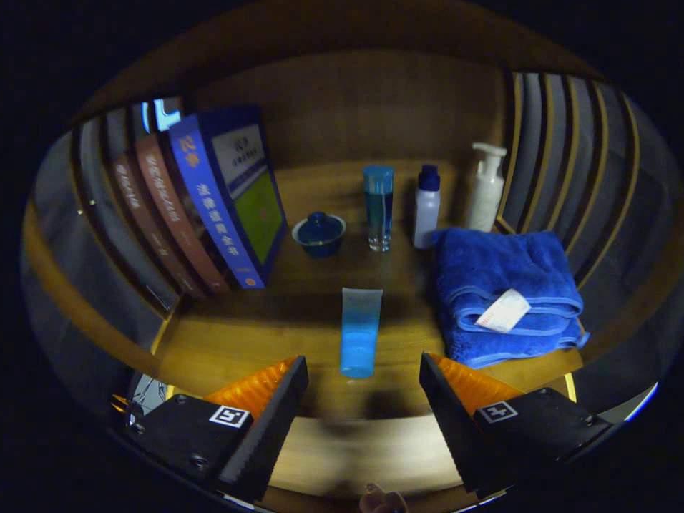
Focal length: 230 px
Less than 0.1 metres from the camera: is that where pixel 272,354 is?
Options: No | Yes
No
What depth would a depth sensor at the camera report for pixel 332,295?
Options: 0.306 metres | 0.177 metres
0.306 metres
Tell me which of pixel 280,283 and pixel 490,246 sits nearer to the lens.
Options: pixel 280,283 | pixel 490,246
pixel 490,246
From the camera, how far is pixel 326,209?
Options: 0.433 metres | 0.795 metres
0.433 metres
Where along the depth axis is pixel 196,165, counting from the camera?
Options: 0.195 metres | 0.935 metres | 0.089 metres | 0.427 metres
0.195 metres
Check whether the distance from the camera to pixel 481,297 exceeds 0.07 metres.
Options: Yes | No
Yes
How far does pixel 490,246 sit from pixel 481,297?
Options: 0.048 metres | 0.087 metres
0.087 metres
